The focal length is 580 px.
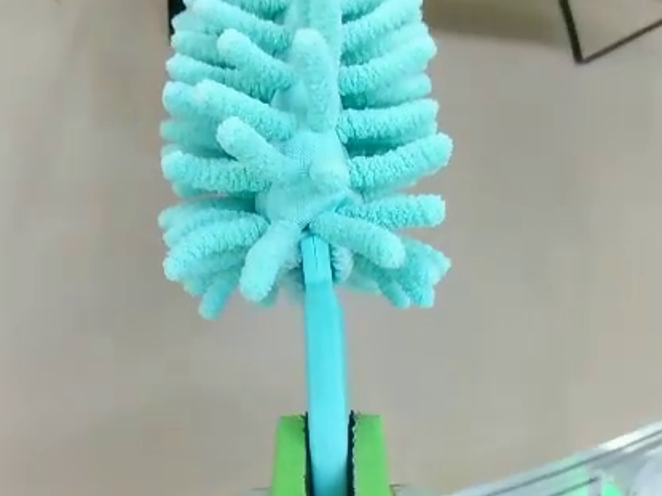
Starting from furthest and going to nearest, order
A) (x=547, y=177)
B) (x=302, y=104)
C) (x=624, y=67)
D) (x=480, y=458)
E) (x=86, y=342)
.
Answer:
(x=624, y=67) > (x=547, y=177) > (x=480, y=458) > (x=86, y=342) > (x=302, y=104)

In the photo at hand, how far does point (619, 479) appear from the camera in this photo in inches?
27.24

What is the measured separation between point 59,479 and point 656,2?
823 millimetres

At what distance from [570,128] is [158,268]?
0.408 meters

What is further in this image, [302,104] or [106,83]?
[106,83]

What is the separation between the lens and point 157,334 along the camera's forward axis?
0.395 metres

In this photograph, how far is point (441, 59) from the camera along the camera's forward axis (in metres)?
0.494

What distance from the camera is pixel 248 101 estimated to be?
0.125 metres

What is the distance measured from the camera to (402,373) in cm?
45.1

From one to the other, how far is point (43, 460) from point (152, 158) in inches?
9.23

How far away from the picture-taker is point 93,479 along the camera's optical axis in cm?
36.8

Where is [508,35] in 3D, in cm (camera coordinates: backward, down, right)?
(-52.3, -20.8, 17.3)

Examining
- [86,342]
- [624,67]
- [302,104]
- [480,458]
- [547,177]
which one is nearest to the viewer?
[302,104]

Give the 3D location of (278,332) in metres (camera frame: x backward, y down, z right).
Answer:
(-0.423, 0.062, -0.039)

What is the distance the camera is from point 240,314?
0.415 m

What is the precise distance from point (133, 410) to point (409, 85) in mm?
329

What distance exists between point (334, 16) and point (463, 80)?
40.2cm

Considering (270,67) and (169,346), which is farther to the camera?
(169,346)

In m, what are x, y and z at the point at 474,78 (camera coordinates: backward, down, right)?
(-0.504, -0.155, 0.131)

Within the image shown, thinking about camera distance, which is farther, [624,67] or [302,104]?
[624,67]

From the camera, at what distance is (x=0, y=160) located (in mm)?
371

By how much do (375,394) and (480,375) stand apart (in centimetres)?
9.8

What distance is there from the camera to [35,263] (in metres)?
0.373
